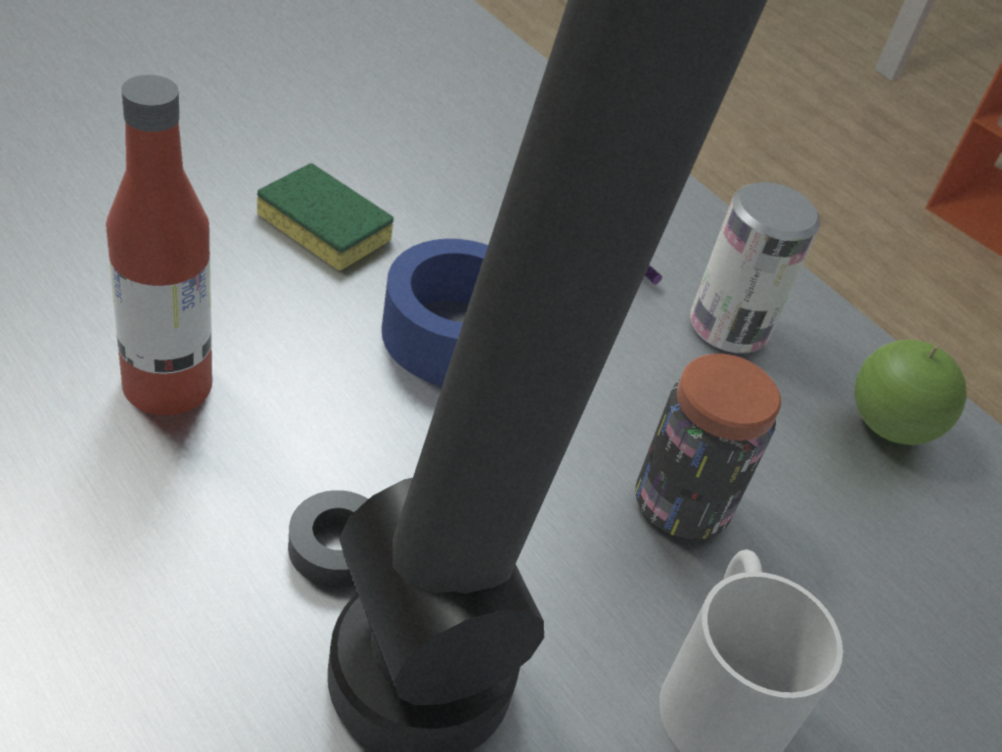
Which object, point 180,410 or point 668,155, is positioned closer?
point 668,155

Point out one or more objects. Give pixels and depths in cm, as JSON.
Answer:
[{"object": "sponge", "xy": [325, 215], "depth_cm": 91.0}, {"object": "jar", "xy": [707, 446], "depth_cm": 70.4}]

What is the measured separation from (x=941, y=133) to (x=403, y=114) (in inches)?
77.14

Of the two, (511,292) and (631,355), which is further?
(631,355)

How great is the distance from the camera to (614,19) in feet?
1.204

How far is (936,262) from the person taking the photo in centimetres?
230.1

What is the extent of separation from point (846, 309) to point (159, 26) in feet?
2.255

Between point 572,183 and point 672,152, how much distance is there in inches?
1.41

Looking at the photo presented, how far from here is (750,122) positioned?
2.559 meters

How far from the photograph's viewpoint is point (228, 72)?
3.517ft

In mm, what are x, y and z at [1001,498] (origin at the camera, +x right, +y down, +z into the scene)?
(365, 89, 847)

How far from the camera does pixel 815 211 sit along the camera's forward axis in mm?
850

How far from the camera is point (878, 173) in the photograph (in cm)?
249.7

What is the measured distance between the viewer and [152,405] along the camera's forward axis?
769 mm

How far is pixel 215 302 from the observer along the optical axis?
2.816 ft

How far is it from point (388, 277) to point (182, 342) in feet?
0.542

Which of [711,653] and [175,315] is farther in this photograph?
[175,315]

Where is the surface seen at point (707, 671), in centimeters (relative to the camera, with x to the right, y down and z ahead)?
(11.0, 15.6, 61.5)
